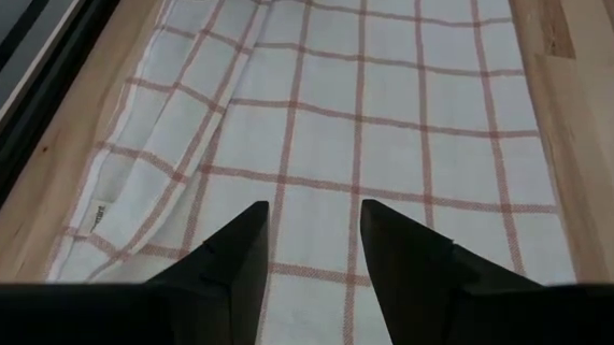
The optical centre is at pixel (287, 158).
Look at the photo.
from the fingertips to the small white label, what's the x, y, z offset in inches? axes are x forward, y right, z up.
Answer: 5.8, -6.0, -0.7
